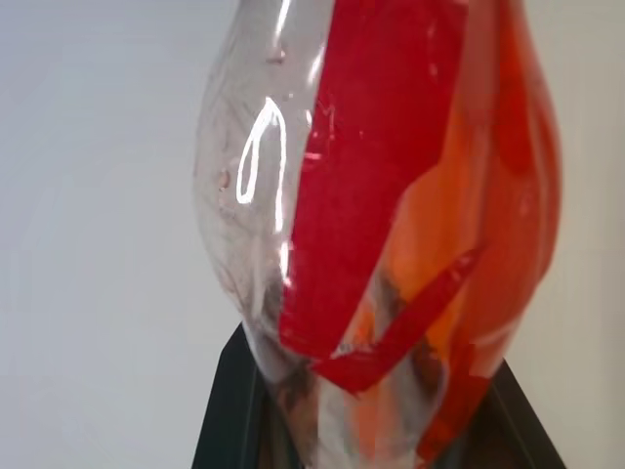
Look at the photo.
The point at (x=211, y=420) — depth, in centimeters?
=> Its depth is about 5.9 cm.
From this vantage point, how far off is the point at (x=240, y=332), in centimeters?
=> Roughly 7.5 cm from the viewpoint.
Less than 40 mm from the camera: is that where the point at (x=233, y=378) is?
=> no
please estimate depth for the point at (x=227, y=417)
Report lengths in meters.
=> About 0.059 m.
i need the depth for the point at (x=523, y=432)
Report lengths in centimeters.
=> Looks like 6.1 cm.
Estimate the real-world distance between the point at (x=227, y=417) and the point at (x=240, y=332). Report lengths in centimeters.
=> The distance is about 1.9 cm.
